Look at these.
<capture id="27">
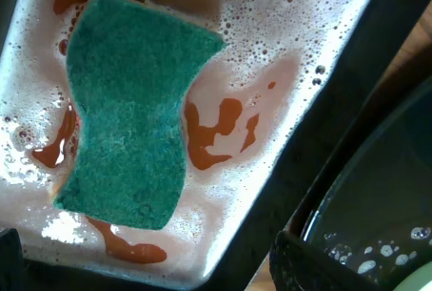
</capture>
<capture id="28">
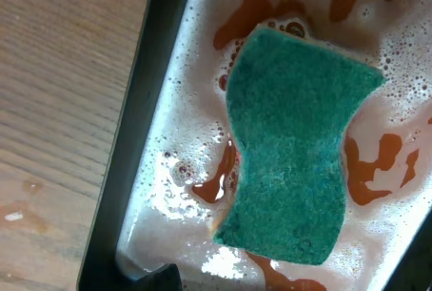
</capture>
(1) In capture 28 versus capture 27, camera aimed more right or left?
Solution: left
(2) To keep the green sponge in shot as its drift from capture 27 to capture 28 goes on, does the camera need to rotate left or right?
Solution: right
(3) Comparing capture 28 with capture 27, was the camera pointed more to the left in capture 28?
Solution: yes
